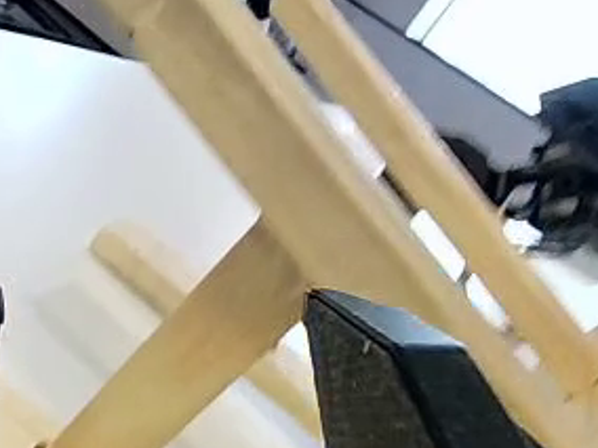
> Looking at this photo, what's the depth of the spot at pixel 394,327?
Estimated at 8.0 centimeters.
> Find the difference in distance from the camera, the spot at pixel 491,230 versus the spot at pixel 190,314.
Close to 14.6 centimeters.
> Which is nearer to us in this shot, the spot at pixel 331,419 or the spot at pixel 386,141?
The spot at pixel 331,419 is closest.
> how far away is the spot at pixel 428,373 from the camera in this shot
I'd say 7.1 centimeters.
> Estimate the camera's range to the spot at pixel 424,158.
Close to 32.5 centimeters.
